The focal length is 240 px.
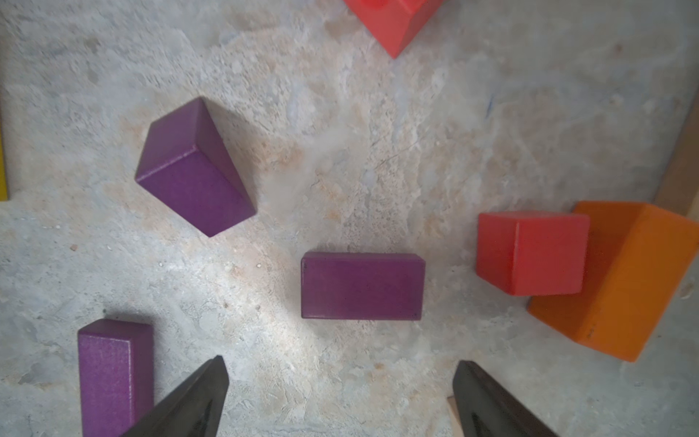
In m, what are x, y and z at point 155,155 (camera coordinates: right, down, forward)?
(-0.077, -0.028, 0.102)

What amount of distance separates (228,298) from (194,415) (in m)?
0.07

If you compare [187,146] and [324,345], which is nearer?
[187,146]

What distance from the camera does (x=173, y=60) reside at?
4.65 inches

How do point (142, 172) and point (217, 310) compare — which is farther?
point (217, 310)

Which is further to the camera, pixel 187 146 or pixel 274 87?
pixel 274 87

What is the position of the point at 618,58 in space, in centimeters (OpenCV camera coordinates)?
(13.2, -7.5, 11.6)

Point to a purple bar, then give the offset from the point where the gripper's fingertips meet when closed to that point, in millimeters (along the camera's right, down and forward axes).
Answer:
(114,374), offset (-116, 19, 30)

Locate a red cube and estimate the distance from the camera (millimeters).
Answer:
(528, 254), 101 millimeters

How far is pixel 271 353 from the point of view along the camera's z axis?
0.14 meters

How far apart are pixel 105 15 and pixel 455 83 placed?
0.555 ft

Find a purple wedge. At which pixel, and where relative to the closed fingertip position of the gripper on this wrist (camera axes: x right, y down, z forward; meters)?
(192,170), offset (-0.061, -0.073, 0.005)

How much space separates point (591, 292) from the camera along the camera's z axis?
105mm

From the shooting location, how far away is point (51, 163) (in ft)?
0.41

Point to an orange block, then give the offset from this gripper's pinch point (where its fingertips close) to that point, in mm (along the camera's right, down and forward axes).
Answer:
(623, 279), offset (117, -31, 6)

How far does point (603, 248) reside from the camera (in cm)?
10.6

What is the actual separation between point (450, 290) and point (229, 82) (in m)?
0.15

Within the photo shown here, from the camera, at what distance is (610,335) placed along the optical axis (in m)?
0.10

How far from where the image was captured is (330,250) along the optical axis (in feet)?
0.43

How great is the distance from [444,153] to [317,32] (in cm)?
8.1

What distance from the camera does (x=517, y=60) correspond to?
117 mm
